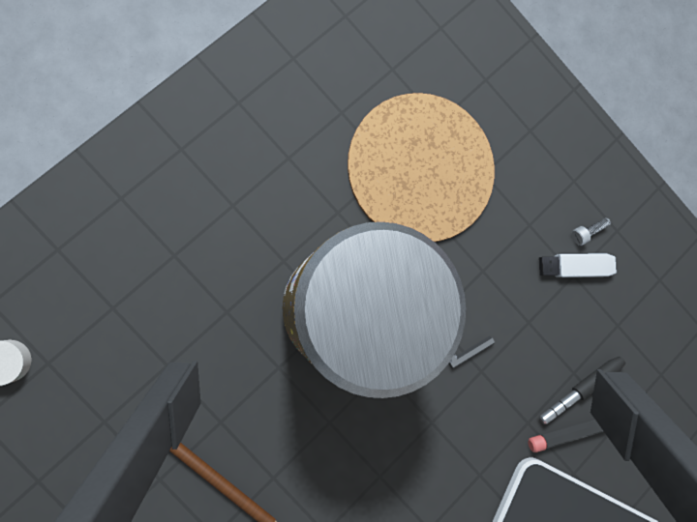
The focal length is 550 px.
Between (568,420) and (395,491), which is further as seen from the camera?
(568,420)

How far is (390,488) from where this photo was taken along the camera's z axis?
0.33 metres

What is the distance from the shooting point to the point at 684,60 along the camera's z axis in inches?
58.93

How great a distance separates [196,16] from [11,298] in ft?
3.80

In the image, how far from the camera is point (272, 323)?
32.6 centimetres

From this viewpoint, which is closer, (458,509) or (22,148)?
(458,509)

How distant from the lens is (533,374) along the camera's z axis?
0.35 m

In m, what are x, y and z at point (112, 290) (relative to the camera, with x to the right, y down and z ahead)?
(-0.135, 0.017, 0.312)

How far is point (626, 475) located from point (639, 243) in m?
0.15

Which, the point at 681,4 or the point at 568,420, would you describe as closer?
the point at 568,420

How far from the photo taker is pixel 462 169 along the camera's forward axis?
350 millimetres

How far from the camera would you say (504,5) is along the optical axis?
0.37 metres

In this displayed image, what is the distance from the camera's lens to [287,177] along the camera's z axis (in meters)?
0.33

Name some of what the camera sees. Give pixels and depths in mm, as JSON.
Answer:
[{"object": "pen", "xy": [222, 484], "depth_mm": 307}, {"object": "coaster", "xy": [421, 165], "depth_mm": 345}, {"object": "cap", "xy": [14, 361], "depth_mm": 290}, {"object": "bolt", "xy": [586, 233], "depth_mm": 353}, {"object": "plug", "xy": [581, 390], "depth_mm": 346}, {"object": "pencil", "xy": [563, 436], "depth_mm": 342}]

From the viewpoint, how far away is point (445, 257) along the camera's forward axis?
0.23 m

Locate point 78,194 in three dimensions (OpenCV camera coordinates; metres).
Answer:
(-0.155, -0.038, 0.313)

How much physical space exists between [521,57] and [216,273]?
0.809ft

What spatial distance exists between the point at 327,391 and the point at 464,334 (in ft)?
0.30
